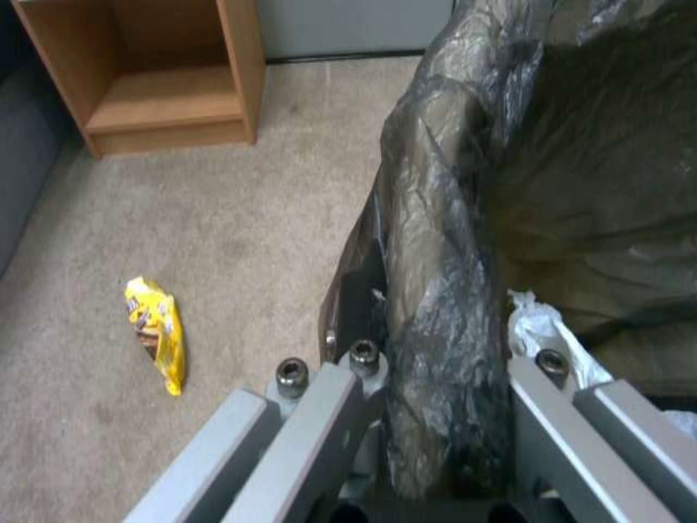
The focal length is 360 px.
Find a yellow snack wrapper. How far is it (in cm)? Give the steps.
Location: (153, 317)
Edges: (140, 341), (182, 329)
Apparent span = sqrt((182 - 140)^2 + (341 - 329)^2) = 44 px
Physical span ≈ 7.2 cm
Distance from the camera = focal length * physical span / apparent span = 360 * 7.2 / 44 = 58.9 cm
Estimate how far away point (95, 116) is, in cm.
84.9
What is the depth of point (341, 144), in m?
0.864
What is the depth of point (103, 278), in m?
0.685
